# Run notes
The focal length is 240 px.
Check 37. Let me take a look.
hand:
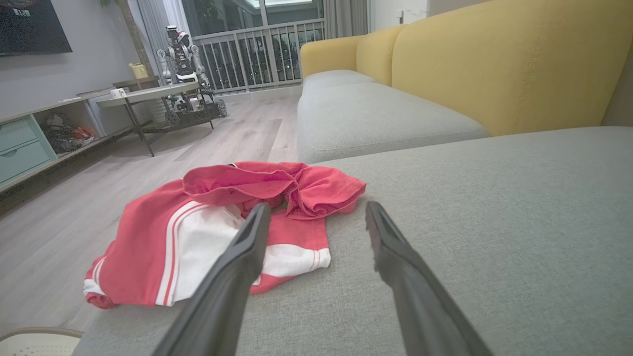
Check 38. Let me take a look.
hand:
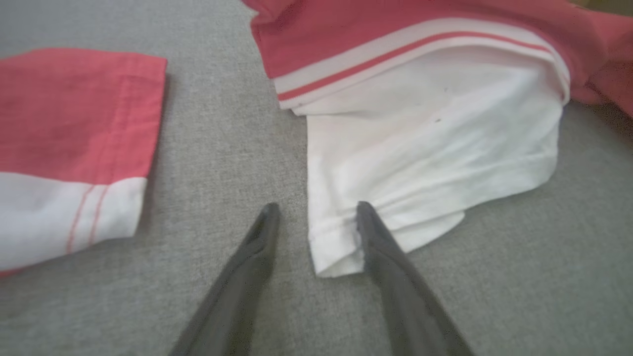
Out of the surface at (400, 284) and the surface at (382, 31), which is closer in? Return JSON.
{"result": "surface at (400, 284)"}

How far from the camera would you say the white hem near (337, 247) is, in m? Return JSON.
{"result_m": 0.09}

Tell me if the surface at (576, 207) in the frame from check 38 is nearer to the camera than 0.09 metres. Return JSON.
{"result": false}

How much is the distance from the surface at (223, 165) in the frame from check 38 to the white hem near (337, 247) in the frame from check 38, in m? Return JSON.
{"result_m": 0.06}

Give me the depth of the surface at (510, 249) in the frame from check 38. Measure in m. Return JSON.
{"result_m": 0.10}

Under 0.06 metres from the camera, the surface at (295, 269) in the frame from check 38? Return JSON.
{"result": false}

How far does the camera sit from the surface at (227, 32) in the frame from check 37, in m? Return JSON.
{"result_m": 3.66}

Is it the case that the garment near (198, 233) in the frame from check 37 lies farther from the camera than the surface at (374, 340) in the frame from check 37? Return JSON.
{"result": true}

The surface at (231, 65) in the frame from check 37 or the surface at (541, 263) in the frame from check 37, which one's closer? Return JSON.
{"result": "surface at (541, 263) in the frame from check 37"}

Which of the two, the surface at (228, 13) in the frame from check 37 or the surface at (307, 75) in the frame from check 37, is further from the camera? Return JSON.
{"result": "surface at (228, 13) in the frame from check 37"}

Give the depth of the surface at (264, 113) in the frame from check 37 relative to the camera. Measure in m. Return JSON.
{"result_m": 2.82}

